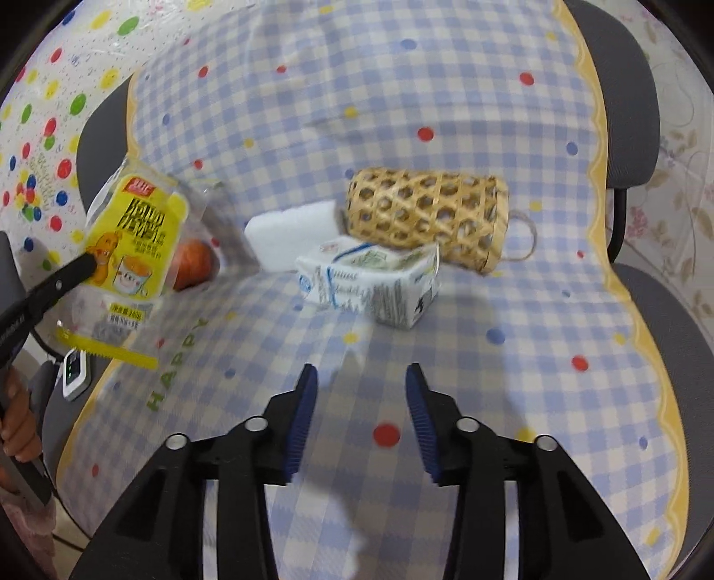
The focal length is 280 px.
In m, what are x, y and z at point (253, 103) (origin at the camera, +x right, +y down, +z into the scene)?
(-0.107, -0.201, 0.206)

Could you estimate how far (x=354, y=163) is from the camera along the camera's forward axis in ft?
0.840

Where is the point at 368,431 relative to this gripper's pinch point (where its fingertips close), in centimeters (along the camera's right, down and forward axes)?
(0.4, 3.5, 1.4)

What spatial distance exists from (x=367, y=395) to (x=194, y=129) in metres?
0.319

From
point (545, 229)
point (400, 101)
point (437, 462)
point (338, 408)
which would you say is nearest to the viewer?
point (437, 462)

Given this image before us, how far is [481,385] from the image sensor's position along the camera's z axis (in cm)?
15.7

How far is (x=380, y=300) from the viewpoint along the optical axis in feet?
0.622

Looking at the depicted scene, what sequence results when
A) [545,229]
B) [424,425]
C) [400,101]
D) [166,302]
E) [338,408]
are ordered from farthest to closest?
[166,302]
[545,229]
[400,101]
[338,408]
[424,425]

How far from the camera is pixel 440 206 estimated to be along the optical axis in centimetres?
19.6

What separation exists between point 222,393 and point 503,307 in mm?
226

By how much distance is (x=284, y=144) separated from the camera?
23.7cm

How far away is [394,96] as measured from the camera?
0.201 m

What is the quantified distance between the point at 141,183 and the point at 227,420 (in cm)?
21.9

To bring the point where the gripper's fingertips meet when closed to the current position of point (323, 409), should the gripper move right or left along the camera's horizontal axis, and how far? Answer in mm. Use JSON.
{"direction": "left", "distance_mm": 23}

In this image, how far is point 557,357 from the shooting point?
0.160m

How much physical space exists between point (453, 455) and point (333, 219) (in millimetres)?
237

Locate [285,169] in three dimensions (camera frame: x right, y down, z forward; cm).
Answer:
(-7.7, -13.9, 25.2)

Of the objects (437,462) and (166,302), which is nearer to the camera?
(437,462)

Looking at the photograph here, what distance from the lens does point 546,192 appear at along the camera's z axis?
0.223 metres

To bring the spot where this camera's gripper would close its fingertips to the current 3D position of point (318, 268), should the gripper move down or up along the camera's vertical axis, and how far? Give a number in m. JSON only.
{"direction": "up", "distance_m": 0.064}

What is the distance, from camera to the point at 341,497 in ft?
0.377

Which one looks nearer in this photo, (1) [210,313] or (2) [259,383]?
(2) [259,383]

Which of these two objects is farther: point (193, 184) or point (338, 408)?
point (193, 184)

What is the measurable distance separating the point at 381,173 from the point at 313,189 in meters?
0.085

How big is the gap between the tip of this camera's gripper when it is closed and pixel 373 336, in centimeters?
6.9

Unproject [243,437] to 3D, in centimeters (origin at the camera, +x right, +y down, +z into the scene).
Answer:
(-3.3, 3.8, 6.6)
